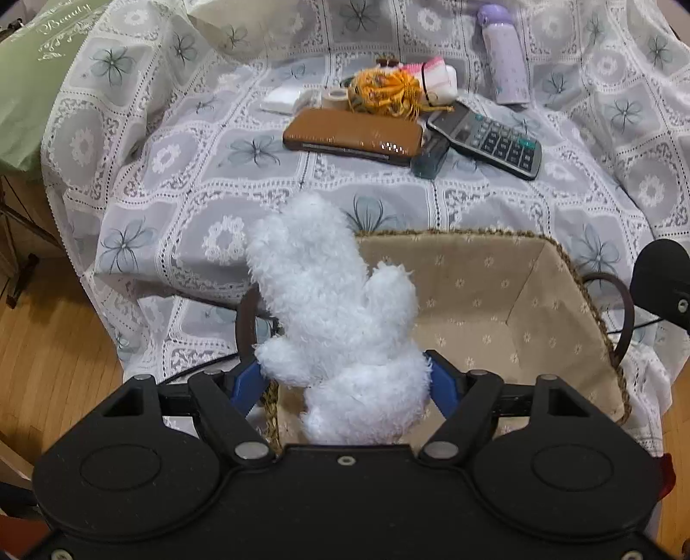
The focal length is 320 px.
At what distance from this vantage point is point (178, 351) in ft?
0.81

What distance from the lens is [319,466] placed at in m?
0.06

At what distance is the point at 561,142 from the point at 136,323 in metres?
0.62

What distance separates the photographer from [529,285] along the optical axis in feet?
0.89

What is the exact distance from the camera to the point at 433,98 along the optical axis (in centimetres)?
35.5

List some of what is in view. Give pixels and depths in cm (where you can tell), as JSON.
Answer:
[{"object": "calculator", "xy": [487, 138], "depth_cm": 34.3}, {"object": "lined basket", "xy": [474, 297], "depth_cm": 29.0}, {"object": "lace-covered seat", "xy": [181, 181]}, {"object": "orange pouch", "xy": [384, 92], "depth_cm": 34.1}, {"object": "white plush toy", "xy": [332, 301], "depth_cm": 11.7}]

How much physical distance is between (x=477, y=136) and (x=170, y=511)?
419mm

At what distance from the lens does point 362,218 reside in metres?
0.27

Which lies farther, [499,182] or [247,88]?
[247,88]

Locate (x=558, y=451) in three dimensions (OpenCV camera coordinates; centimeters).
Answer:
(4.5, 3.6, 5.1)

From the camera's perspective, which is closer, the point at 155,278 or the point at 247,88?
the point at 155,278

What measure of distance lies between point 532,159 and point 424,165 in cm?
16.2

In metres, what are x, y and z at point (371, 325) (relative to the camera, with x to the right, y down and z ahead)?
(0.008, 0.016, 0.114)

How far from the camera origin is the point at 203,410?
0.242 ft

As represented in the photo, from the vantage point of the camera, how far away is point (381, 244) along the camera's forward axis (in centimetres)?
26.3

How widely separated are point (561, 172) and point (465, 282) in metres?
0.21

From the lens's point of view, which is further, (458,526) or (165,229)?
(165,229)

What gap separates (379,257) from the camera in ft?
0.88
